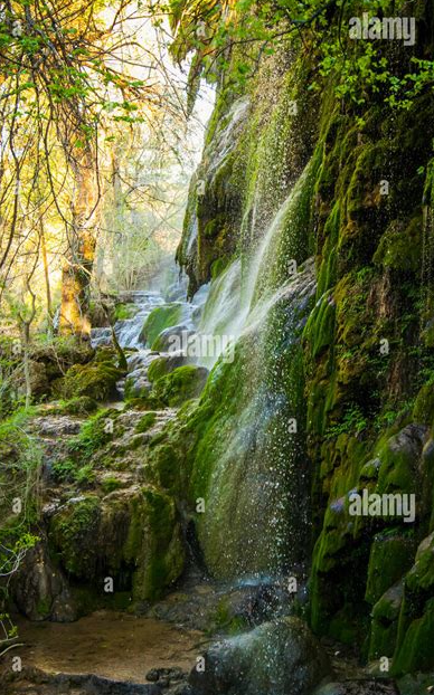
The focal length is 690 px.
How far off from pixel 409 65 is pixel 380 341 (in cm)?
316

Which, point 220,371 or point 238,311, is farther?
point 238,311

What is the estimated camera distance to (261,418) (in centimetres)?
952

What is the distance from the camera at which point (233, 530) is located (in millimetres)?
9226

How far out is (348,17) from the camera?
29.5 feet

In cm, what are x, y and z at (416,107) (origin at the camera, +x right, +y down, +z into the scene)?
(224, -269, 788)

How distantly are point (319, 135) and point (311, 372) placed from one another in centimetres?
441

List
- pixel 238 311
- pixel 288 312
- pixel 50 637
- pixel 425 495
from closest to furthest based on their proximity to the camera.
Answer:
pixel 425 495 → pixel 50 637 → pixel 288 312 → pixel 238 311

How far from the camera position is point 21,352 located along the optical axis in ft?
39.9

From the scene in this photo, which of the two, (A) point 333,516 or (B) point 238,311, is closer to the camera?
(A) point 333,516

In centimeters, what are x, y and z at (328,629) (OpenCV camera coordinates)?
(119, 303, 727)

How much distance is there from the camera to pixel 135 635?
8180 mm

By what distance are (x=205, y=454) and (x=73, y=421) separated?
3.00m

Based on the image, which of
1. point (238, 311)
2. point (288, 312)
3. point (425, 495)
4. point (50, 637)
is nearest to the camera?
point (425, 495)

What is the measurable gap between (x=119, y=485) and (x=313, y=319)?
386 cm

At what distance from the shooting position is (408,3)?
7.81 meters

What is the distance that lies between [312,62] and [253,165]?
9.48 ft

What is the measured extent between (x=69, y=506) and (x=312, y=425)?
374cm

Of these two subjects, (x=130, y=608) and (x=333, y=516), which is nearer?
(x=333, y=516)

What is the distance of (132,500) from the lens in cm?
978

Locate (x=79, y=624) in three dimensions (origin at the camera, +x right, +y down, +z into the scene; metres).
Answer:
(-1.75, 3.55, 8.63)

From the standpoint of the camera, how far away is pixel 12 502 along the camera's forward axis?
30.3ft

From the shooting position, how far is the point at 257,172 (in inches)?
541
